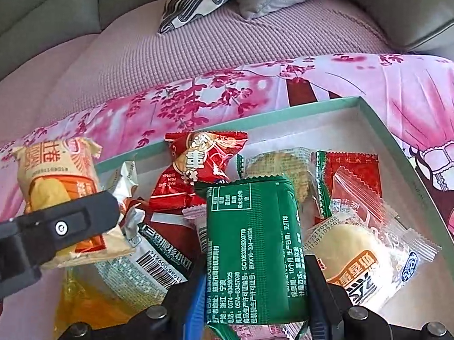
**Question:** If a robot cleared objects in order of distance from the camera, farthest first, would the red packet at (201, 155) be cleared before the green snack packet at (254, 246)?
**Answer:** Yes

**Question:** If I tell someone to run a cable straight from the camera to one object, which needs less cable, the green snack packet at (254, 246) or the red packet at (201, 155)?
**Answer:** The green snack packet

